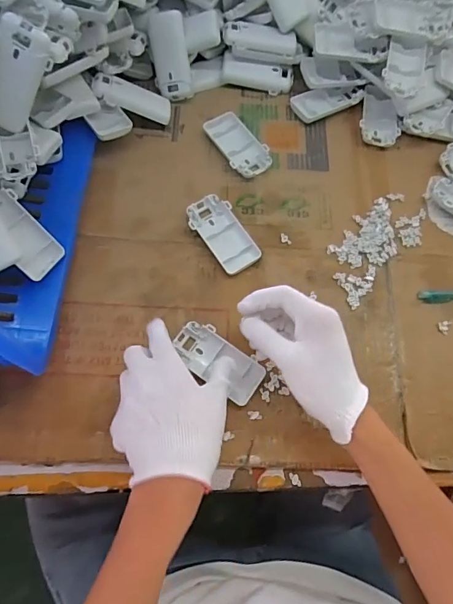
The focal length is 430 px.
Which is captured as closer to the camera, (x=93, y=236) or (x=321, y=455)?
(x=321, y=455)

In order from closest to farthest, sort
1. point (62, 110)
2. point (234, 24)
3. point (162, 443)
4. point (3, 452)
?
1. point (162, 443)
2. point (3, 452)
3. point (62, 110)
4. point (234, 24)

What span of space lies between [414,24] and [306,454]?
1.699 feet

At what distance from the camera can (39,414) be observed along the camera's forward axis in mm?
412

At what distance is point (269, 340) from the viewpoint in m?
0.39

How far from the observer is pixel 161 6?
53.8 cm

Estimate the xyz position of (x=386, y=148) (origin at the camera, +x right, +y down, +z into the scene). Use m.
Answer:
(0.203, -0.194, 0.543)

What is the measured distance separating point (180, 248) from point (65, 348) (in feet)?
0.53

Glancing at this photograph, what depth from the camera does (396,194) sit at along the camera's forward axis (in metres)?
0.52

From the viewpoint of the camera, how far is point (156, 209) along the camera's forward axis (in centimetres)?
49.4

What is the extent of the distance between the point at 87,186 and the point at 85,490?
32.3 centimetres

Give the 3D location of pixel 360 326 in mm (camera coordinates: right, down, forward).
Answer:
(145, 26, 464)

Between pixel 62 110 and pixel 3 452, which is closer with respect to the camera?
pixel 3 452

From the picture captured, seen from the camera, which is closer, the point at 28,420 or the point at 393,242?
the point at 28,420

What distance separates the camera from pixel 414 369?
452 mm

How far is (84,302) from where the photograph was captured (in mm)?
449

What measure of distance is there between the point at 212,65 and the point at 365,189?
9.84 inches

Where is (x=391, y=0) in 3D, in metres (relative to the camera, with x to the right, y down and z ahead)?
(0.199, -0.363, 0.517)

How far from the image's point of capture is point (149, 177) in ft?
1.67

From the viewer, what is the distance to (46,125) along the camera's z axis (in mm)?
450

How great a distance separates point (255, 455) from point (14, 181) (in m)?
0.36

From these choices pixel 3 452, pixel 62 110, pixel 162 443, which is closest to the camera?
pixel 162 443

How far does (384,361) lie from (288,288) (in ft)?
0.49
